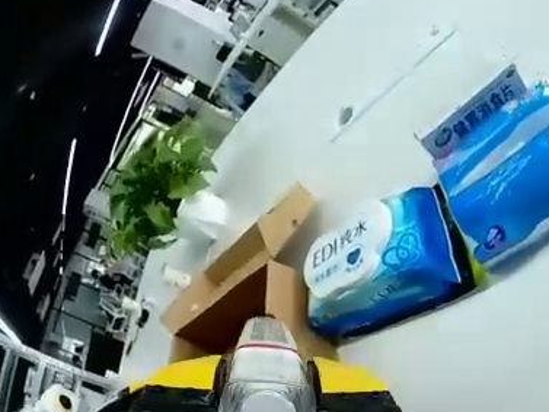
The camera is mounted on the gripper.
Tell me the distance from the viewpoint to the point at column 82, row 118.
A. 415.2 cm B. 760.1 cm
A.
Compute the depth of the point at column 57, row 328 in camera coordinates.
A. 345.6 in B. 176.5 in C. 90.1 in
B.
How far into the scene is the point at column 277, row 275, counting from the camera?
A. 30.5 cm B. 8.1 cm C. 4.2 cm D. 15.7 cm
A.
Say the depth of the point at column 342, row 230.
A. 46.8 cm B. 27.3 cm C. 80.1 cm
B.
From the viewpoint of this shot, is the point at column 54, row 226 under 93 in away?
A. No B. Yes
A.
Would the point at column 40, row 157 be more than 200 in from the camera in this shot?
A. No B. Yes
A.
